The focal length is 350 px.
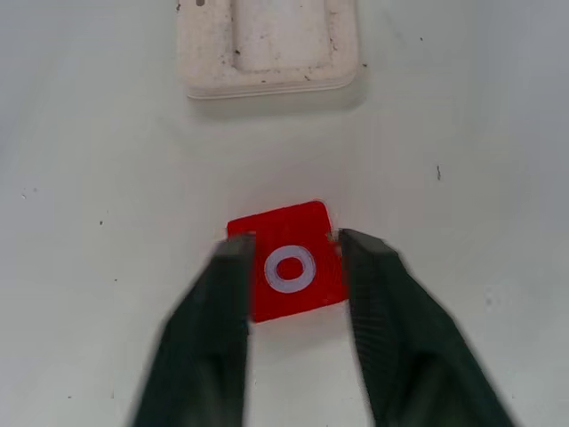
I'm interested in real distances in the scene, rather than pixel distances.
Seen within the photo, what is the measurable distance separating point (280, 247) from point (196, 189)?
41 mm

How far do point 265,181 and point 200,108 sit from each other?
0.122 feet

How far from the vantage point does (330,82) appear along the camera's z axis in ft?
0.417

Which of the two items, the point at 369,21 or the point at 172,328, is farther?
the point at 369,21

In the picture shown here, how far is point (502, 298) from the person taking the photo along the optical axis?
0.118 m

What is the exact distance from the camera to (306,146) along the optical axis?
0.127m

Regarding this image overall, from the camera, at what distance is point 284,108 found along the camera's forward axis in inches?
5.06

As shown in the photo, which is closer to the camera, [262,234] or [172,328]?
[172,328]

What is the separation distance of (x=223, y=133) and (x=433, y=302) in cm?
9.2

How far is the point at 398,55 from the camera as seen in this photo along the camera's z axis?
0.426 ft

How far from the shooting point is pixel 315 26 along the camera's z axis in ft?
0.420

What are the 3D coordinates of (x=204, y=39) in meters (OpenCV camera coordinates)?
(-0.026, -0.061, 0.123)

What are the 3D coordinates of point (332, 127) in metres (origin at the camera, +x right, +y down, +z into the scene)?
(0.019, -0.031, 0.128)

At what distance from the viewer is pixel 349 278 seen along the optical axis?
3.56 inches

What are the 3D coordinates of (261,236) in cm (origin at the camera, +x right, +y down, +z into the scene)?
(-0.6, 0.7, 11.1)

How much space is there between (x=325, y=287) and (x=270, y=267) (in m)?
0.017

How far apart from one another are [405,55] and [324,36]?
31 millimetres

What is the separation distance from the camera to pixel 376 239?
8.9cm

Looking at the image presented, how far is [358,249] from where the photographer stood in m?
0.084

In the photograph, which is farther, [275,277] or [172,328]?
[275,277]
